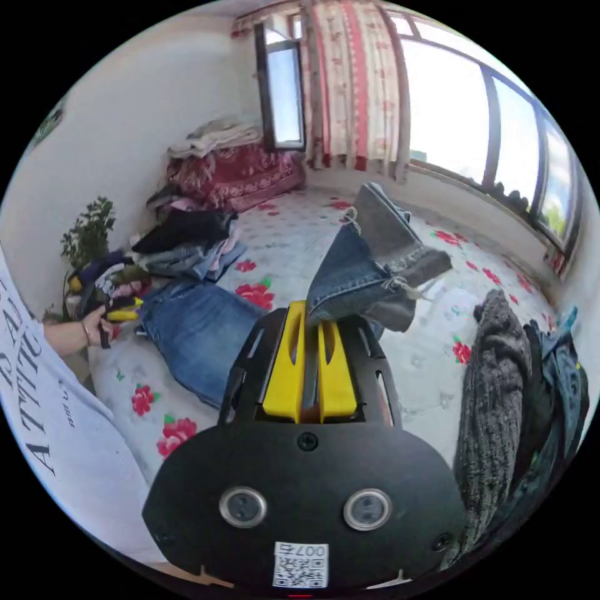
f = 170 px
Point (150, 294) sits 0.525 meters from the camera.
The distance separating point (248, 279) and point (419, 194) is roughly 1.586 meters.
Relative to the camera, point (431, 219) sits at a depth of 1.155 meters.
